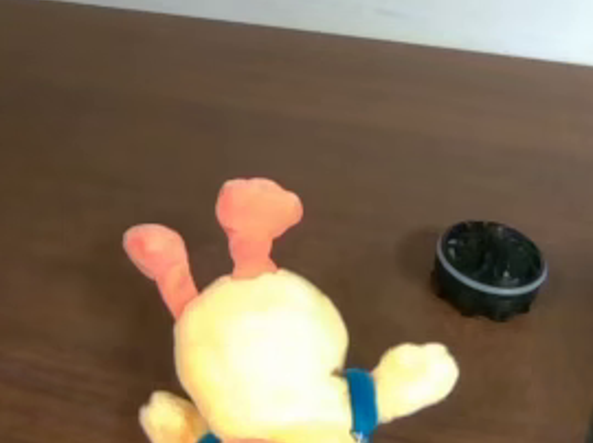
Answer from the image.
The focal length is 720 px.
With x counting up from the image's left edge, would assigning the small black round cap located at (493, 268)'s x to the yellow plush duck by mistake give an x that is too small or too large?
too large

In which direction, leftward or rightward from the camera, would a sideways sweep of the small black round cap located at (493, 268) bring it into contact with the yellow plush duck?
leftward

